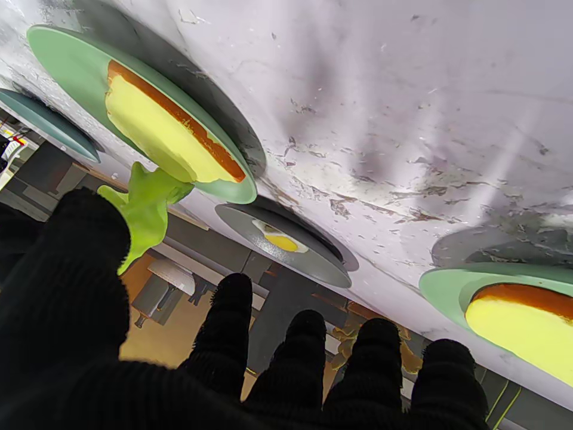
depth reading for point (306, 48):
123 mm
depth margin point (385, 76) over point (80, 266):
51 mm
farther one between point (434, 48) and point (568, 237):
Point (568, 237)
